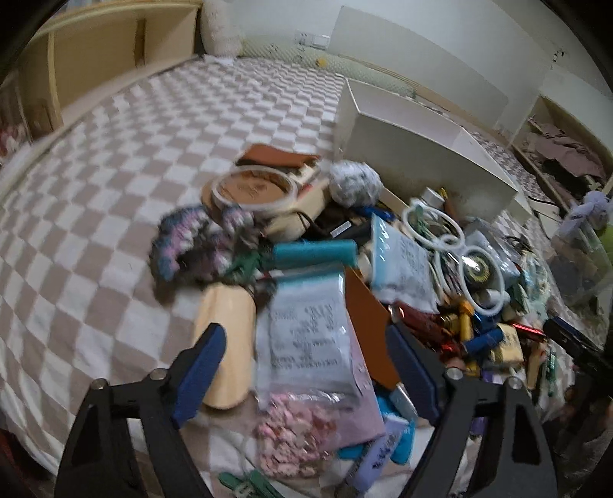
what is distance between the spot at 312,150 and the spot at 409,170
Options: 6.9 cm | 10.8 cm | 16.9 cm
16.9 cm

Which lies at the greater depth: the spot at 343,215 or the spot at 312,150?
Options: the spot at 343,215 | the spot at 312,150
the spot at 312,150

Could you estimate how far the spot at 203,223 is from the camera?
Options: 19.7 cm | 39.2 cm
19.7 cm

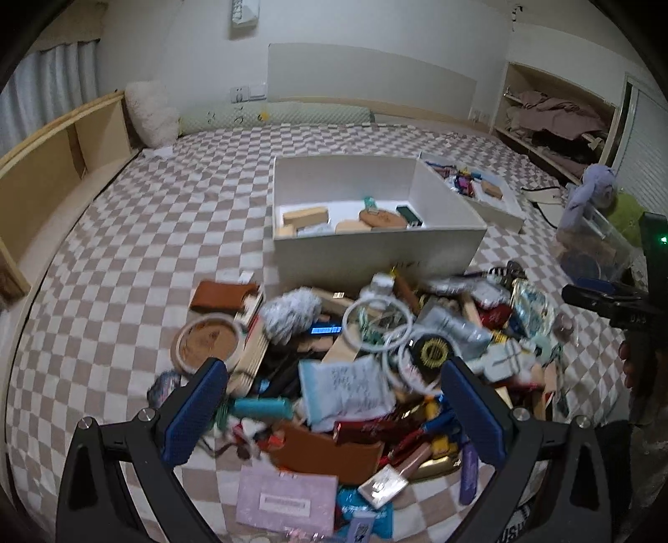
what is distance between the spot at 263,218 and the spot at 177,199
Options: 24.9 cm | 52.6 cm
24.9 cm

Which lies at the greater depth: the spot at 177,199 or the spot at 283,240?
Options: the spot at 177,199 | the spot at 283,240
the spot at 177,199

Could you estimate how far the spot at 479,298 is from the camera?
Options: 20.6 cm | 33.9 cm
33.9 cm

